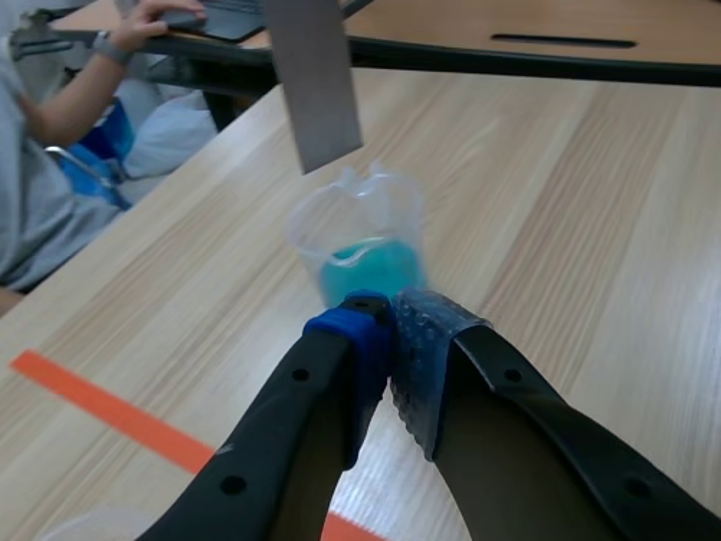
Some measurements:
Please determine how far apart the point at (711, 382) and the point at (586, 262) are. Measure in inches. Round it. ~5 in
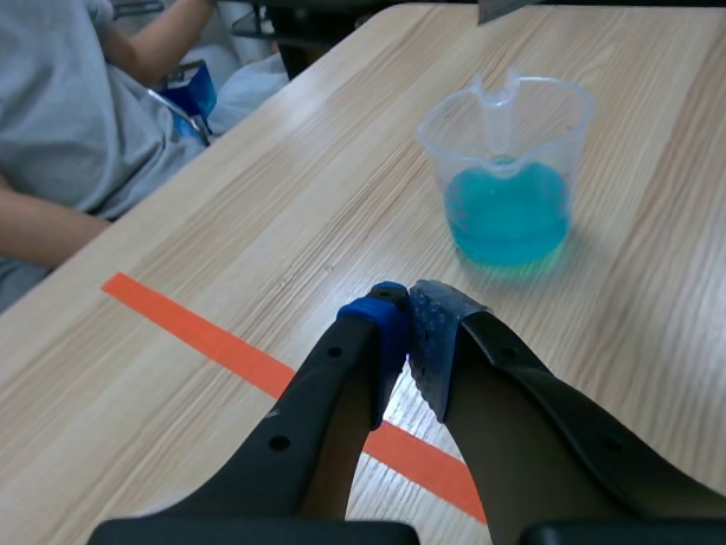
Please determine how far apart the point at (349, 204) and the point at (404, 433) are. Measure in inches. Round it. ~8 in
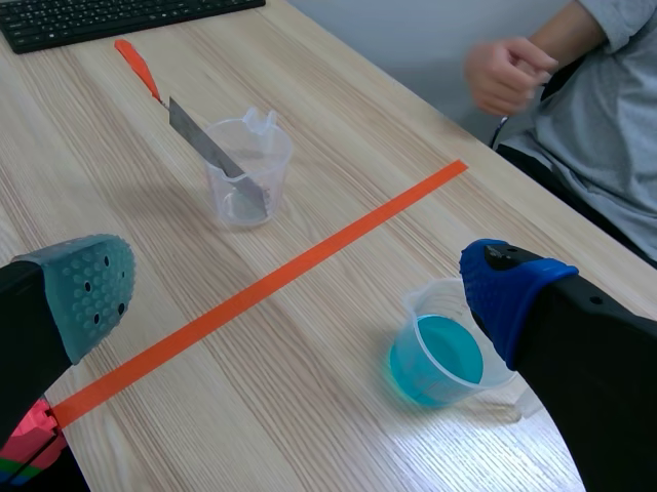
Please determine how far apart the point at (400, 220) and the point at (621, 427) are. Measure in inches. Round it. ~17 in
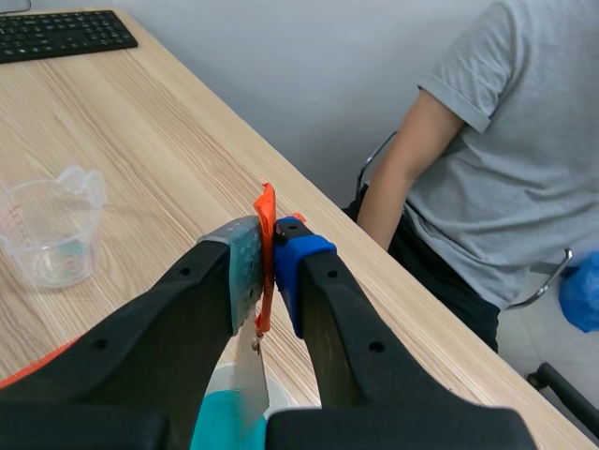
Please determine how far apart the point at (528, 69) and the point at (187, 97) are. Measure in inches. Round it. ~23 in
